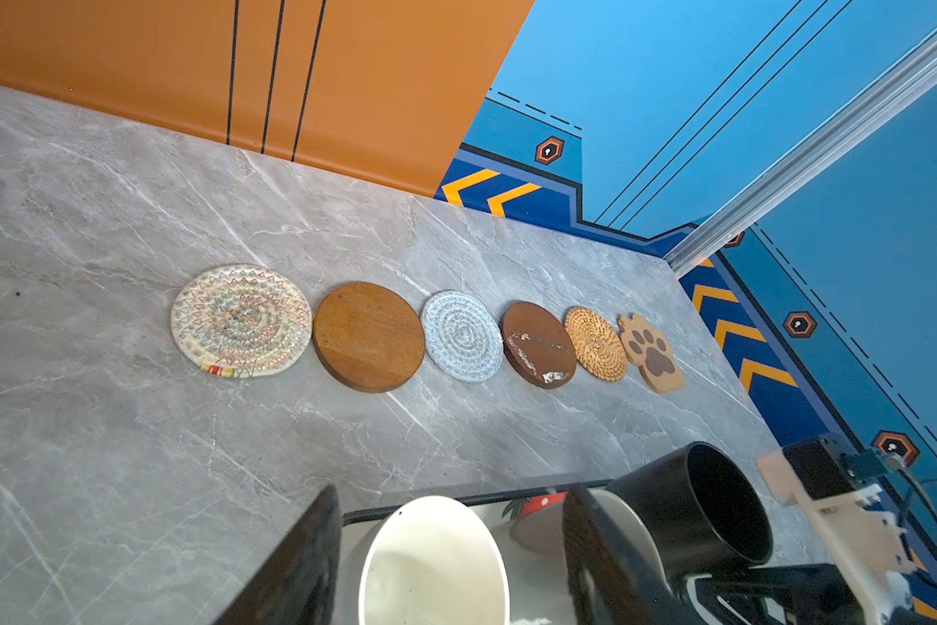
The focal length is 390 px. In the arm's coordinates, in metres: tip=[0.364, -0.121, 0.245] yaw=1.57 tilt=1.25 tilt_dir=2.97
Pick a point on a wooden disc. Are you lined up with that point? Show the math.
Wooden disc: at (370, 337)
Going straight down, the gripper lands at: (281, 610)
Error right in the image: about 0.025 m
Error up in the image: about 0.193 m
Image right, in the arm's axes = (cos(yaw), sin(yaw)) = (cos(1.57), sin(1.57)) = (0.001, 1.000)
Image up, in the arm's axes = (-sin(yaw), cos(yaw)) = (-1.000, 0.001)
Move = error right * image right + error up * image up = 0.025 * (0.001, 1.000) + 0.193 * (-1.000, 0.001) = (-0.193, 0.025) m
Goal = tip + move = (0.364, -0.121) + (-0.193, 0.025) = (0.171, -0.096) m
Distance to move = sqrt((-0.193)^2 + 0.025^2) = 0.195 m
Lined up (within 0.02 m)? 0.195 >= 0.02, so no
